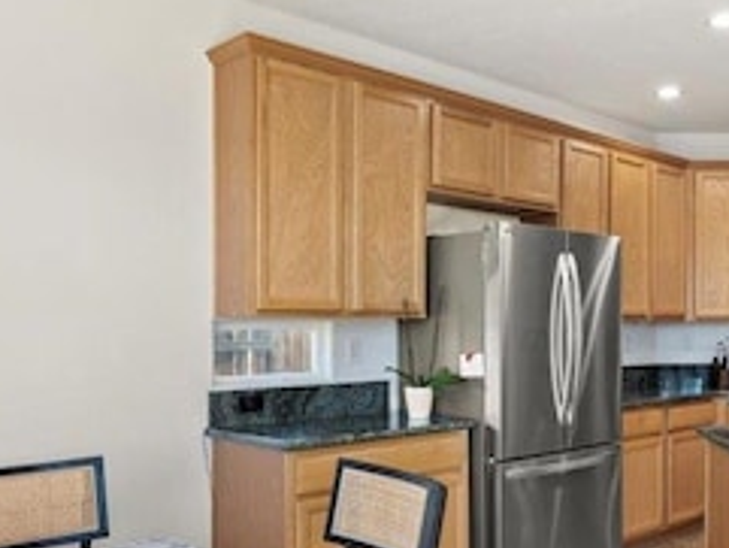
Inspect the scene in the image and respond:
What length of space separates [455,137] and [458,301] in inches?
31.5

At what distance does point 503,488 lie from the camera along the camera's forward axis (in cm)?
377

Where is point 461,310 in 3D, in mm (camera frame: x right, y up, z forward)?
(464, -170, 3926)

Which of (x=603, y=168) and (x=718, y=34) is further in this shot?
(x=603, y=168)

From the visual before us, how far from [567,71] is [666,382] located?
239 centimetres

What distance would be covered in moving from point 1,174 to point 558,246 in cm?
229

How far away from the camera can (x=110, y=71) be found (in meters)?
3.39

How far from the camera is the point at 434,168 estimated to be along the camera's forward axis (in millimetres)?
4038

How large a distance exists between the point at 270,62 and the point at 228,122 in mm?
294

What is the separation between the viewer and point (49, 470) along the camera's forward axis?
2.62 m

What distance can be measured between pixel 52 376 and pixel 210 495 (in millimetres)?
796

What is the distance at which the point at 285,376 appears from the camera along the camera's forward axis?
3922 millimetres

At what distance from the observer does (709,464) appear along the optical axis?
3069 mm

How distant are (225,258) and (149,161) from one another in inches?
18.2

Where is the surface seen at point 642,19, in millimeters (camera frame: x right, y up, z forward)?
(1209, 1091, 3595)

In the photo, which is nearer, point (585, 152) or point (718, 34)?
point (718, 34)

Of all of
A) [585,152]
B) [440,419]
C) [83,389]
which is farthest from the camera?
[585,152]

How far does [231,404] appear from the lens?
366cm

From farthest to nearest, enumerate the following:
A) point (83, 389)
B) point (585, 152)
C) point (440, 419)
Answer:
point (585, 152)
point (440, 419)
point (83, 389)

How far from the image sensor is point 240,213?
11.5 feet

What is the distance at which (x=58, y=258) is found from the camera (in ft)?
10.7

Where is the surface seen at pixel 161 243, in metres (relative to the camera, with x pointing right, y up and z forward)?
(-0.75, 0.11, 3.50)

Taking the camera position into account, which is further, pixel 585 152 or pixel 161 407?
pixel 585 152
